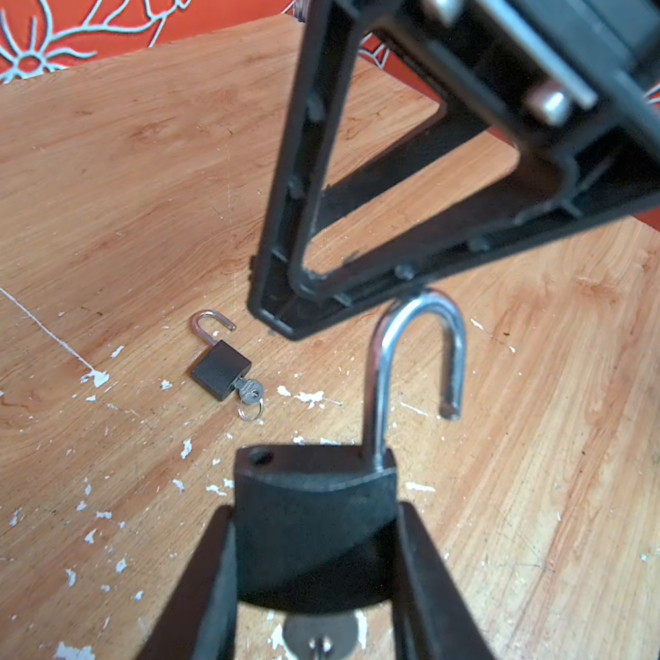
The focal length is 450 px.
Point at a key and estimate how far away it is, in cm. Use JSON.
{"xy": [320, 639], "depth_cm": 9.0}
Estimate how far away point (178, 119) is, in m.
0.503
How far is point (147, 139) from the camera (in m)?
0.472
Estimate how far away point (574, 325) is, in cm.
40.2
